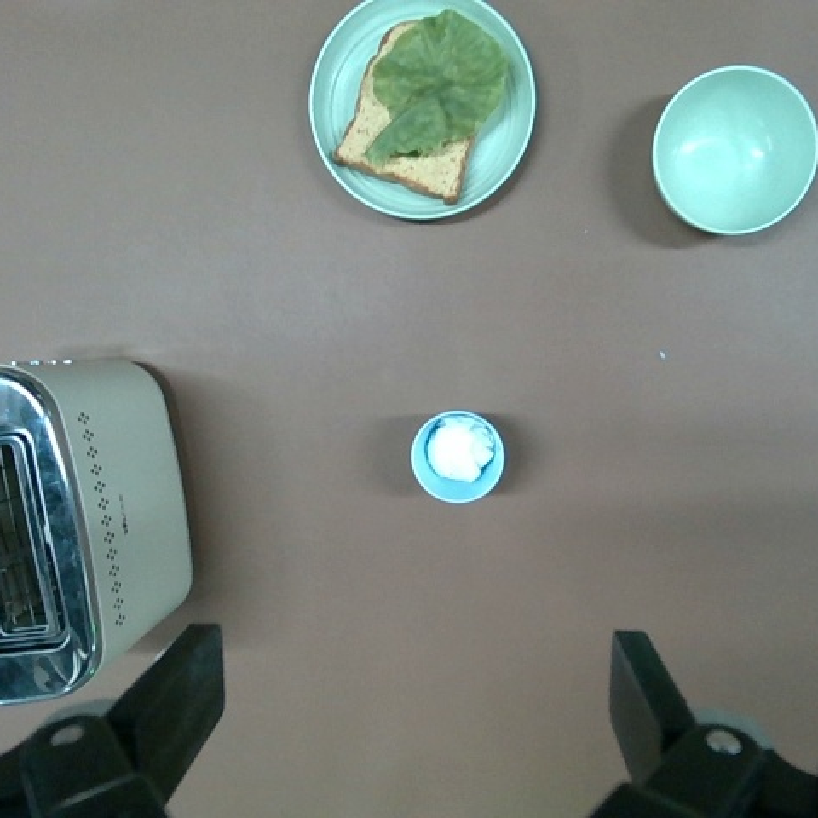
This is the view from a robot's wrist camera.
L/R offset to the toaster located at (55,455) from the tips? 27.6 cm left
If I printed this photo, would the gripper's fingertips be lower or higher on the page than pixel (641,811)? higher
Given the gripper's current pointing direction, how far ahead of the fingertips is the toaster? 30.0 cm
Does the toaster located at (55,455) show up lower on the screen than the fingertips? no
